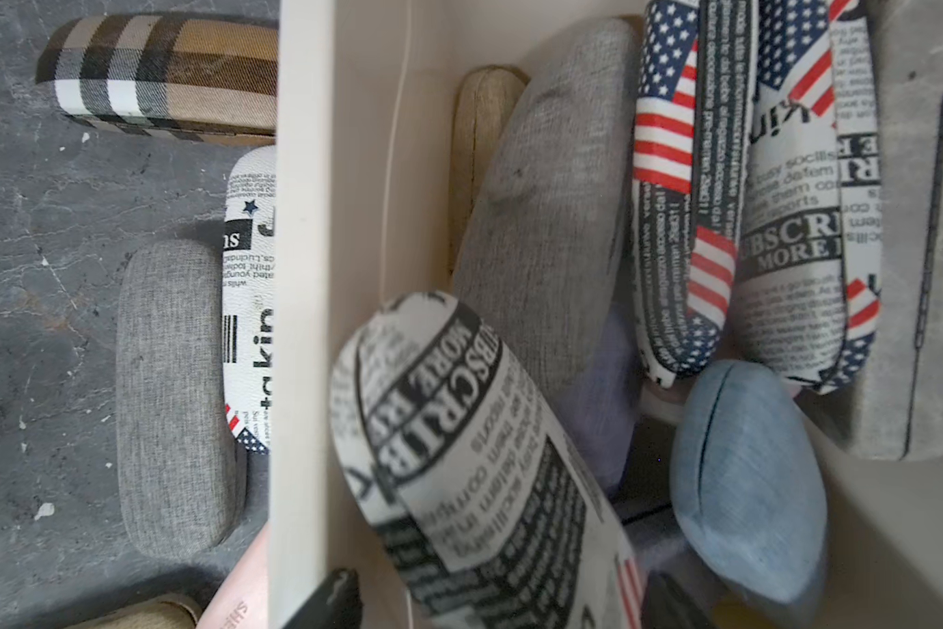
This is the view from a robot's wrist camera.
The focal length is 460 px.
Input: To line up sideways with the blue case at 747,489, should the gripper move to the left or to the right?
Output: Right.
Input: To widen the gap from the newsprint case at 484,489, which vertical direction should the gripper move in the picture?
Output: Down.
Input: Compared with the blue case at 747,489, which side is the newsprint case at 484,489 on in the image, left or right?
Output: Left.
Input: Measured from the camera, is the blue case at 747,489 closer or farther than the newsprint case at 484,489?
Output: Farther.
